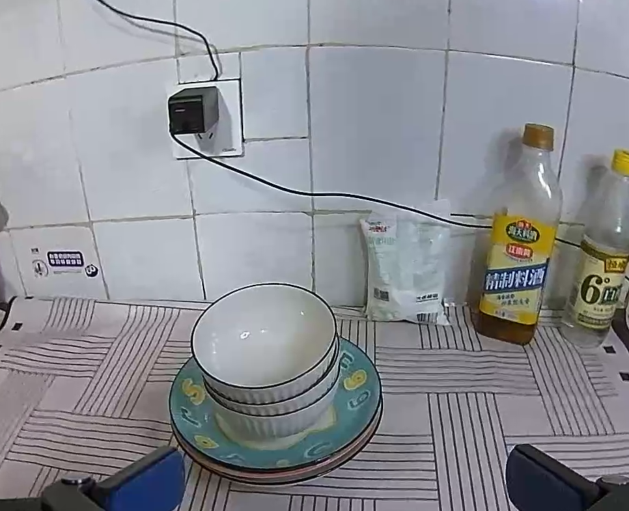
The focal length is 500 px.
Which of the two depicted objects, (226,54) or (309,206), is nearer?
(226,54)

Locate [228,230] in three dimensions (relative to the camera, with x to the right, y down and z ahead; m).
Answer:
(-0.106, -0.032, 0.634)

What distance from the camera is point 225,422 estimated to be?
1.400ft

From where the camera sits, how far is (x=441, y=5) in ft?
1.636

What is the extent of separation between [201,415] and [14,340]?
0.340m

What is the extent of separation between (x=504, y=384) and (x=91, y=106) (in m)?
0.580

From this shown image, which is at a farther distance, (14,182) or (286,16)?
(14,182)

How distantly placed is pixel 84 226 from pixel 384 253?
395 millimetres

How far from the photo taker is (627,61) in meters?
0.493

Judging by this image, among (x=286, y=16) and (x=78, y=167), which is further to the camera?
(x=78, y=167)

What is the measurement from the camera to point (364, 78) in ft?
1.779

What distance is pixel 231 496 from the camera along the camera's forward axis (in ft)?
1.282

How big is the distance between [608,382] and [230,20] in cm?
58.8

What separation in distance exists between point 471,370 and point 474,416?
7.3 centimetres

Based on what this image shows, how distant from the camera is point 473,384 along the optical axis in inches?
20.28

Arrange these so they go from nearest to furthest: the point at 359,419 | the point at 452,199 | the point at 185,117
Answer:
the point at 359,419 < the point at 185,117 < the point at 452,199

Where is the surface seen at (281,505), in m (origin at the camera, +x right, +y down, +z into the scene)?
(-0.029, 0.201, 0.384)

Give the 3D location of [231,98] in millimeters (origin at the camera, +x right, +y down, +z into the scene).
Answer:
(-95, -180, 561)

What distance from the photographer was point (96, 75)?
556 millimetres

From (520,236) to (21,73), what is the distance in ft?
2.087

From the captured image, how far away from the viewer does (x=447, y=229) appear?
1.911 feet

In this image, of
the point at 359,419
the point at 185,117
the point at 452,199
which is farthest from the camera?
the point at 452,199

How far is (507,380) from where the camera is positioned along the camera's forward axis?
1.707 ft
